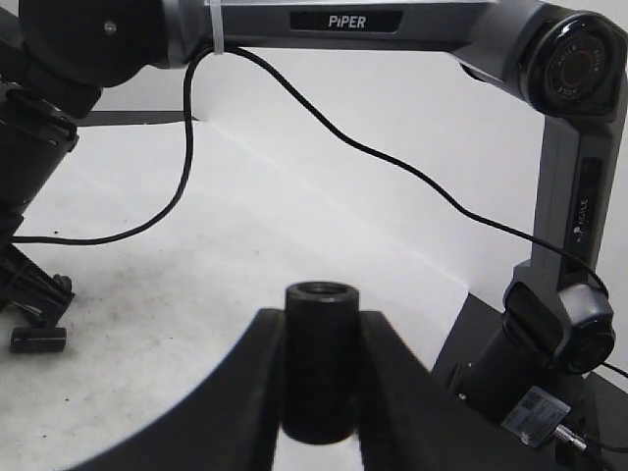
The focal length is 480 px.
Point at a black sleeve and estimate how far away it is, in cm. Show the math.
Location: (323, 358)
Opposite edges: (319, 445), (324, 282)
Size in pixels = √((324 − 319)² + (445 − 282)²) = 163 px
Actual size ≈ 3.5 cm
Depth = focal length × actual size ÷ size in pixels = 480 × 3.5 ÷ 163 = 10.3 cm
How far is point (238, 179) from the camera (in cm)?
78.6
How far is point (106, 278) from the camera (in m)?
0.455
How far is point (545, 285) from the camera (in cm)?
43.8
